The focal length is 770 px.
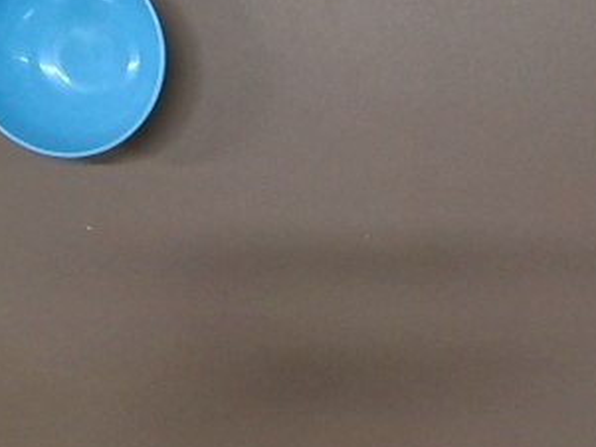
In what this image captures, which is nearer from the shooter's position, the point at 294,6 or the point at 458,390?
the point at 294,6

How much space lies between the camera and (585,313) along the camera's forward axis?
1.809ft

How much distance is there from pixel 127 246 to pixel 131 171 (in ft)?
0.184

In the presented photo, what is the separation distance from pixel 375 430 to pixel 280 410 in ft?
0.246

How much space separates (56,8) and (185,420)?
31.4cm

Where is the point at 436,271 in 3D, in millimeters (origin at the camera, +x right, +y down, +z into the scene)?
(102, 36, 557)

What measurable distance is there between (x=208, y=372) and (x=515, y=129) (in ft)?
0.953

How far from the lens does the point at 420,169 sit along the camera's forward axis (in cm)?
54.6

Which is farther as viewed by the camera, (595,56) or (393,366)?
(393,366)

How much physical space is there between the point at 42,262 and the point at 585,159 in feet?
1.326

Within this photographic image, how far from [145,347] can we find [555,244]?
316 millimetres

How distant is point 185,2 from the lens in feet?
1.779

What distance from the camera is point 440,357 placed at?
568 mm

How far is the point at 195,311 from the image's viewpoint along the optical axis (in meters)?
0.581

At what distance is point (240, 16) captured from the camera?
54.0 cm

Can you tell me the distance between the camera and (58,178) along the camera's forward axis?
1.881 ft

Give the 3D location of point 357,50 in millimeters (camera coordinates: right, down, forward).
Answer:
(42, -119, 536)

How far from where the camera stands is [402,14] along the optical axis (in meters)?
0.529

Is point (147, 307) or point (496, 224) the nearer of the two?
point (496, 224)

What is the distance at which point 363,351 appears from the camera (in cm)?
57.3

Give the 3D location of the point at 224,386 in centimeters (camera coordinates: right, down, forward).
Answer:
(-5.6, 12.6, 58.9)
